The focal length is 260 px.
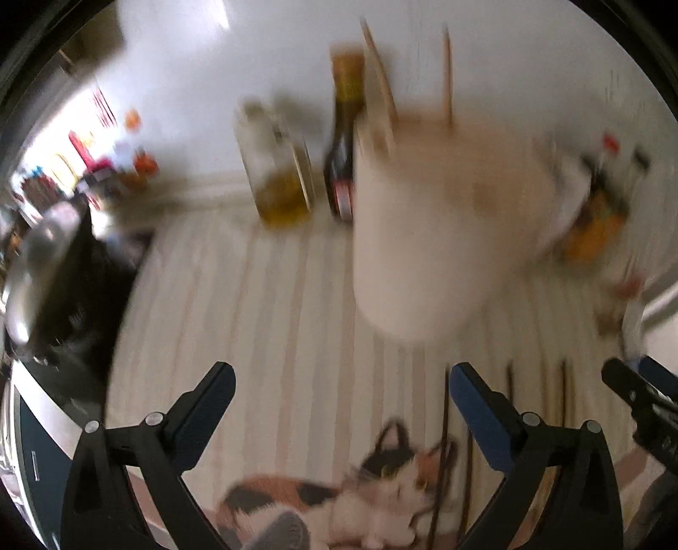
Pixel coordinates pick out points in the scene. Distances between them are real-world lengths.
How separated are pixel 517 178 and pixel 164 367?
16.52 inches

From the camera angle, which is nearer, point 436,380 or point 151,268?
point 436,380

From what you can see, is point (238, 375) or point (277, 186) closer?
point (238, 375)

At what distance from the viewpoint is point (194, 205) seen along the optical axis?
41.4cm

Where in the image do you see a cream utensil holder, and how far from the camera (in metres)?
(428,229), 0.135 metres

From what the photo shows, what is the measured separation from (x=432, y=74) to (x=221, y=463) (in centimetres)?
51.4

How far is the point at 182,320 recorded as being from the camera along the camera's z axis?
0.309 m

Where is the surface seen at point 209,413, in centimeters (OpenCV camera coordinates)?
(-4.9, 4.7, 7.9)

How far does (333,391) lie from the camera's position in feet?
0.864

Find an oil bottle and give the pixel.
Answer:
(280,169)

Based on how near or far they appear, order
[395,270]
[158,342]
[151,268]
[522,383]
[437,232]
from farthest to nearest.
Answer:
[151,268] → [158,342] → [522,383] → [395,270] → [437,232]

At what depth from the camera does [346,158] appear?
273 millimetres

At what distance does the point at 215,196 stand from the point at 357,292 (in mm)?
314

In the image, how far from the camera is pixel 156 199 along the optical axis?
0.404 meters

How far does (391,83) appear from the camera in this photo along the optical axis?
236 mm

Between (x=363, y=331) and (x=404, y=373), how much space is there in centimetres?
6.7

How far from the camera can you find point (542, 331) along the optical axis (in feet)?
0.901

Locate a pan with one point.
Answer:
[47, 262]

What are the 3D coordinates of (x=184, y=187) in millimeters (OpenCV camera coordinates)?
(-289, -183, 388)

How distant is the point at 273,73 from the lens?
22.8 centimetres

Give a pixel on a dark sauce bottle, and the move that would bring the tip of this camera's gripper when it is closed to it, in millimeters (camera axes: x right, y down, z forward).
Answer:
[345,140], offset (5, -197, 125)
